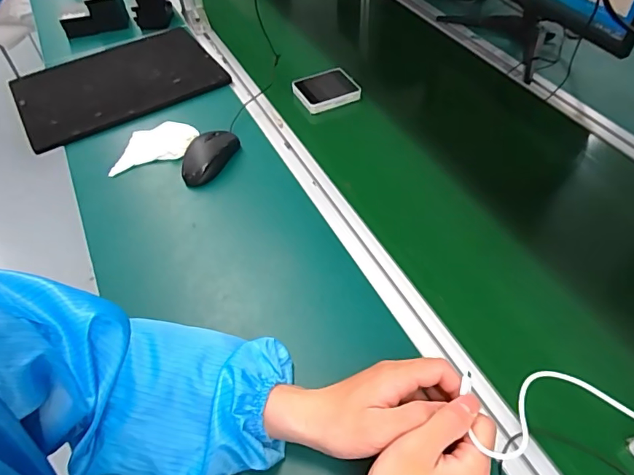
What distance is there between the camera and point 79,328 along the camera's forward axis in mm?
400

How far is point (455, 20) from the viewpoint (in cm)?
96.5

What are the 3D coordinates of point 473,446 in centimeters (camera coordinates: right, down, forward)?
(12.0, 16.0, 34.3)

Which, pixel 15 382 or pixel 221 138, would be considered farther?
pixel 221 138

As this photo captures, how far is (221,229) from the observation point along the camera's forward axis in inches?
24.38

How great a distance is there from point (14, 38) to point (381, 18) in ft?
5.096

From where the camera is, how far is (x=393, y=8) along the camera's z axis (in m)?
1.069

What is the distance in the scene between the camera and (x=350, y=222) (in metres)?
0.604

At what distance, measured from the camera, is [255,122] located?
769mm

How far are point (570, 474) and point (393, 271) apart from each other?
26.8 cm

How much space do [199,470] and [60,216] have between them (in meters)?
2.113

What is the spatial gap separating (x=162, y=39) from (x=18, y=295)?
0.720 meters

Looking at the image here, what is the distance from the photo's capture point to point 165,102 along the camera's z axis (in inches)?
32.61

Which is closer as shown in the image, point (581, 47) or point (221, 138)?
point (221, 138)

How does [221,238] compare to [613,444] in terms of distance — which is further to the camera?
[221,238]

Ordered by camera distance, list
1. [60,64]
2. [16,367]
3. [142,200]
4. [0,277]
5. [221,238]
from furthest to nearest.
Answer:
[60,64] → [142,200] → [221,238] → [0,277] → [16,367]

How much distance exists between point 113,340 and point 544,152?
0.752 metres

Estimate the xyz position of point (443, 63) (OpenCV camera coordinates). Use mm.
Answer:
(286, -394, 1035)

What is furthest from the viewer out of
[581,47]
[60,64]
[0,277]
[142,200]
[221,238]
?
[60,64]

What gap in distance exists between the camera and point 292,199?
25.32 inches

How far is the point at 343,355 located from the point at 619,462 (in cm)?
27.6

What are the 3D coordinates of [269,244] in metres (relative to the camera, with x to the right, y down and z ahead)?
(-0.062, 0.010, 0.601)

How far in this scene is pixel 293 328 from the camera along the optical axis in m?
0.526
